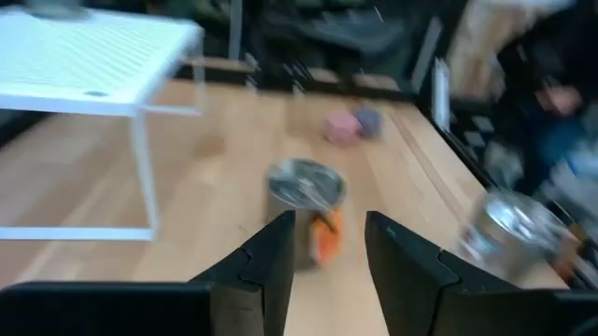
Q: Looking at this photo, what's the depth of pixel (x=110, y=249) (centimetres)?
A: Looks like 30.3cm.
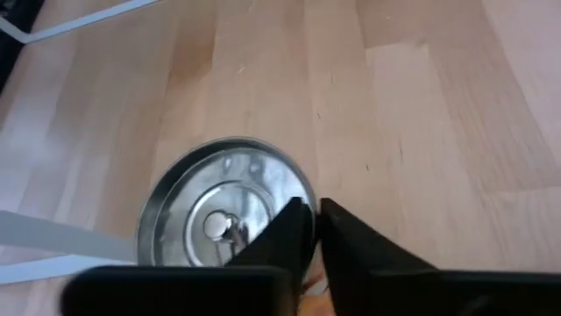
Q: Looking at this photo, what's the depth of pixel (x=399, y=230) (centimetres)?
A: Looks like 16.5cm.
